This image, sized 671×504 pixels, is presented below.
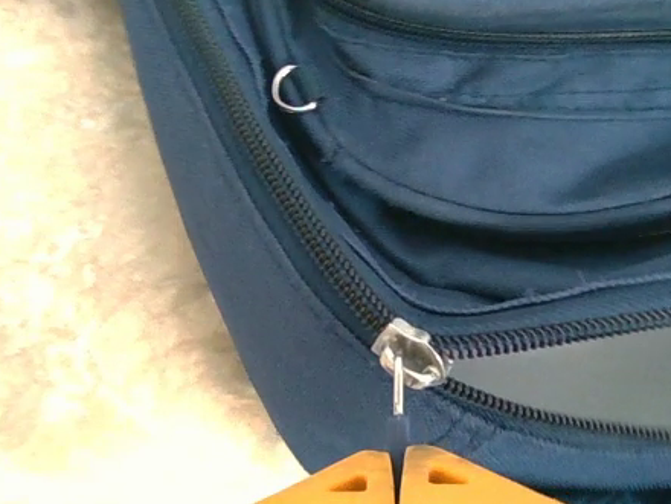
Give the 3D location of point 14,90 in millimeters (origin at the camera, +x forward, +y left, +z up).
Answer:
(178, 91, 46)

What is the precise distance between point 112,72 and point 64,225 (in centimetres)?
5.1

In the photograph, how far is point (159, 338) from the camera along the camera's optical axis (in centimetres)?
17.2

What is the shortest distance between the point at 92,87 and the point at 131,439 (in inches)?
4.07

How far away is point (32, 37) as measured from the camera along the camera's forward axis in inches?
7.24

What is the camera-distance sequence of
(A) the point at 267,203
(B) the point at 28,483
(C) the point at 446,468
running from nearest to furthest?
1. (C) the point at 446,468
2. (A) the point at 267,203
3. (B) the point at 28,483

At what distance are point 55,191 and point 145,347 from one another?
5.1 cm

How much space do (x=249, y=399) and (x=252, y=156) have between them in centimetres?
8.2

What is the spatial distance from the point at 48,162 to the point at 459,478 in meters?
0.149

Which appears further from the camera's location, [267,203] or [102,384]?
[102,384]

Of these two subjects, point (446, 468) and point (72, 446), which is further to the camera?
point (72, 446)

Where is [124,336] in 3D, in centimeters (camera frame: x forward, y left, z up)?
(16.9, 5.8, -2.3)

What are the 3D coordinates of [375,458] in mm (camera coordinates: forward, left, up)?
(85, -6, -30)

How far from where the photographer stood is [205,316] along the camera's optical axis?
0.177 m

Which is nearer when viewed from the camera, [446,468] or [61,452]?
[446,468]

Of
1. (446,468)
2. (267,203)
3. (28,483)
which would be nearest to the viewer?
(446,468)

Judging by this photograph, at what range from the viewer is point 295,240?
0.380 ft

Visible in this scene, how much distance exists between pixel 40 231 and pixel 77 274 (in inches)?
0.60

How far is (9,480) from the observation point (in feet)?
0.497

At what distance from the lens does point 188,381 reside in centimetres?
17.1

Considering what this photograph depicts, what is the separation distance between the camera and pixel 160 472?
0.532 ft

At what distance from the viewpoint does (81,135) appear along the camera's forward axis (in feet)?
0.592

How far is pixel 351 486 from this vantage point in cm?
8.0
